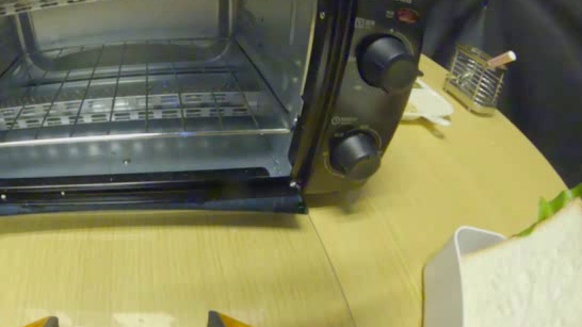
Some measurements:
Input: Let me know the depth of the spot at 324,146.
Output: 0.226 metres
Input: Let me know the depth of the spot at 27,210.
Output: 0.174 metres
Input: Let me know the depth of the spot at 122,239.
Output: 0.204 metres
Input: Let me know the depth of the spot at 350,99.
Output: 0.205 metres
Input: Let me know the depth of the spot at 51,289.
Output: 0.155 metres
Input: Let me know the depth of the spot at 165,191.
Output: 0.214 metres
